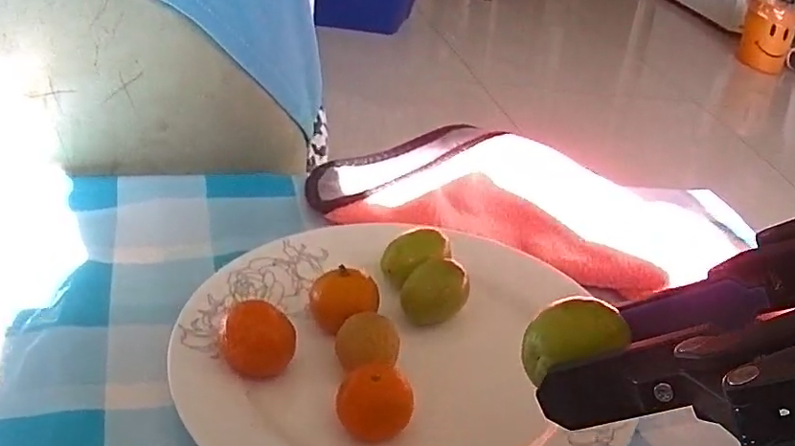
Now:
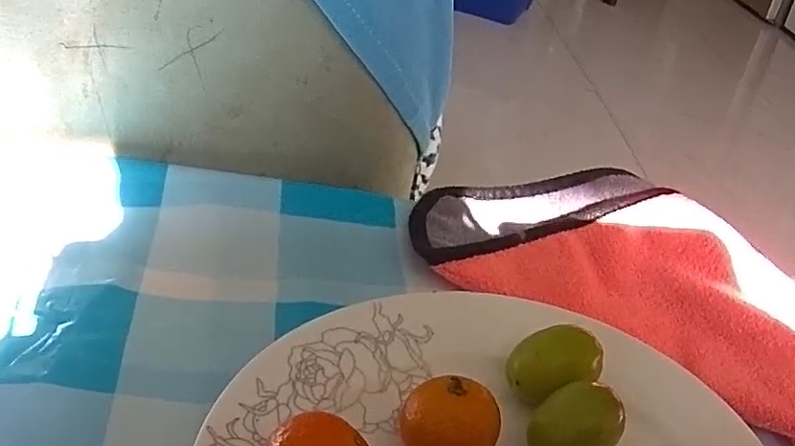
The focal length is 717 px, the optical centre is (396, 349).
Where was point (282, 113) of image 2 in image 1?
[198, 124]
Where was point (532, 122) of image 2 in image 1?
[423, 118]
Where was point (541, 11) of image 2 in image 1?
[423, 16]
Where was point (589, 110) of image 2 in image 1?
[475, 100]
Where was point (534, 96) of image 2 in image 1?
[423, 95]
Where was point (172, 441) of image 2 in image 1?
[155, 347]
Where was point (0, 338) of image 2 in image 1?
[16, 307]
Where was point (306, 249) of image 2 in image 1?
[230, 219]
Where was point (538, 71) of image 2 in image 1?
[424, 72]
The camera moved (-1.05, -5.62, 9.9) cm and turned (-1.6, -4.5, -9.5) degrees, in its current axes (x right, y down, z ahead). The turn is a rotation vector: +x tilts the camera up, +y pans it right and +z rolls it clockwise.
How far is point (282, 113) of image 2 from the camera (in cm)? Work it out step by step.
In image 1: (198, 124)
Lens distortion: too large to triangulate
Depth by eye: about 32.3 cm
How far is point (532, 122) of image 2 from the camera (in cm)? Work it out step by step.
In image 1: (423, 118)
Lens distortion: too large to triangulate
Depth by eye: about 124.8 cm
